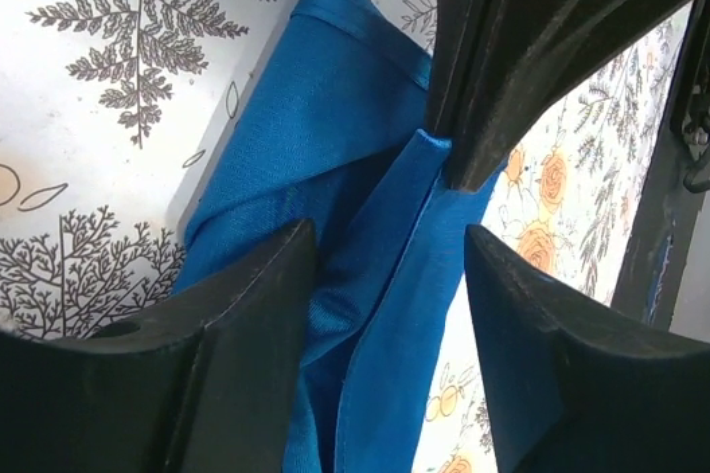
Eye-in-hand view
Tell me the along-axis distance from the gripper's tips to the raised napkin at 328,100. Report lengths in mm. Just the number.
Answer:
19
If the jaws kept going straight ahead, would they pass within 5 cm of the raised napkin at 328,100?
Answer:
Yes
